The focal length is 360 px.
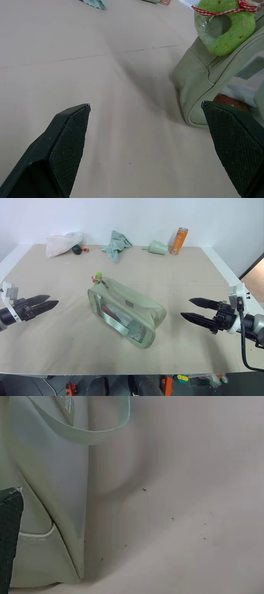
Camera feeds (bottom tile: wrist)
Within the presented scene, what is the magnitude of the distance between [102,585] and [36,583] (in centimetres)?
3.6

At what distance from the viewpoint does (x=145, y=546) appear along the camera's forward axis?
8.38 inches

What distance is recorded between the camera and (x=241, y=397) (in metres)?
0.29

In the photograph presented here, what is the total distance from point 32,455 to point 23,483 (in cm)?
1.2

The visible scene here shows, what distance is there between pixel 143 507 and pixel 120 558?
38mm

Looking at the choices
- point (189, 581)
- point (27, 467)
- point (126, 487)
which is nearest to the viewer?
point (27, 467)

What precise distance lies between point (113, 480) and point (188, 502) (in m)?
0.06

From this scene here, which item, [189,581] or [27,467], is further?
[189,581]

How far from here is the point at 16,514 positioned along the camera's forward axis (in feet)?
0.31

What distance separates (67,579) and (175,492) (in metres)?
0.09

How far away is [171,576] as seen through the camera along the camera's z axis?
7.76 inches

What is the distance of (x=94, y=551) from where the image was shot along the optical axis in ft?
0.71

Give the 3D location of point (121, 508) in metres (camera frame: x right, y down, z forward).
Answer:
(-0.007, 0.009, 0.233)

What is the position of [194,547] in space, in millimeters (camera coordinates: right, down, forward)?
(35, 29, 207)

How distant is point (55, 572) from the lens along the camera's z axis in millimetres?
191

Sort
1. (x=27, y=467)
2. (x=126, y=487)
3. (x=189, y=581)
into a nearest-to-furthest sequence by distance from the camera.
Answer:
1. (x=27, y=467)
2. (x=189, y=581)
3. (x=126, y=487)

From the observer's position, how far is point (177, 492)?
236 millimetres

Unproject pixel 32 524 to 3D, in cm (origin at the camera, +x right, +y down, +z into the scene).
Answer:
(-4.4, 1.3, 15.7)

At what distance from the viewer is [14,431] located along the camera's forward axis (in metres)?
0.14

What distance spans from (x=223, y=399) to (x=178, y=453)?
75 mm

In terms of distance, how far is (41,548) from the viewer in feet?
0.57

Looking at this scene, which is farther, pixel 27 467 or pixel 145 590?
pixel 145 590
